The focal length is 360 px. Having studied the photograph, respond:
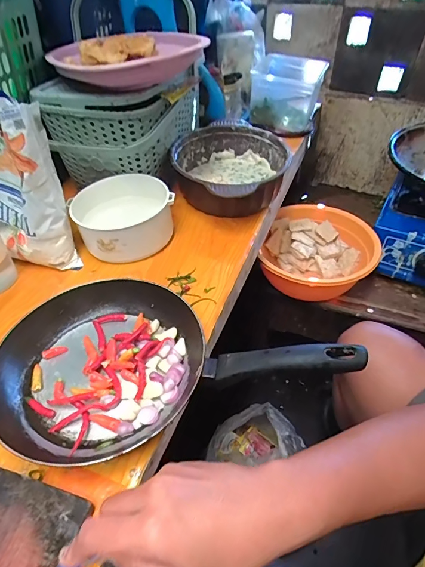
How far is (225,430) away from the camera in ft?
2.45

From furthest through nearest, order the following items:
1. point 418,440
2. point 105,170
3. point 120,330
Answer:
point 105,170
point 120,330
point 418,440

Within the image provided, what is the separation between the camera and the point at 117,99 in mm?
528

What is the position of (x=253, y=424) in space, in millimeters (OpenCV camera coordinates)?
(101, 343, 877)

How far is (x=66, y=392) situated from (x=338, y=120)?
106.2cm

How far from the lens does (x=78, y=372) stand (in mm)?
417

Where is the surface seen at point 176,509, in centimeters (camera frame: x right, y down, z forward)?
(-2.3, 14.9, 23.7)

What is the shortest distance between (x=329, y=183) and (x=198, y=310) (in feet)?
2.94

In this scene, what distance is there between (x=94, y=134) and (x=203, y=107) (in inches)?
12.84

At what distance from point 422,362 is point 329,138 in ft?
2.72

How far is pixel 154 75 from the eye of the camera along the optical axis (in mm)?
518

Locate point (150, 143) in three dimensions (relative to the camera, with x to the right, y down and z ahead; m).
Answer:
(-0.102, -0.230, 0.592)

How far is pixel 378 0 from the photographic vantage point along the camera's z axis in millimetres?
917

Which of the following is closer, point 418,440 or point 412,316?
point 418,440

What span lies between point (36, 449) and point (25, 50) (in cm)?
59.1

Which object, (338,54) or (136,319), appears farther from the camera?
(338,54)

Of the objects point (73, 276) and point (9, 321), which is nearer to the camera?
point (9, 321)

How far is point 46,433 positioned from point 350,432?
30.0 centimetres

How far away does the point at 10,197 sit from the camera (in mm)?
533

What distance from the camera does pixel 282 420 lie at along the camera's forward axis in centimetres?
79.6

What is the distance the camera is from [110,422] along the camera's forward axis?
1.220 ft

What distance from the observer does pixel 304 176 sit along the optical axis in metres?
1.19

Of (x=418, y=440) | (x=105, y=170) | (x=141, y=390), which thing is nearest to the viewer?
(x=418, y=440)
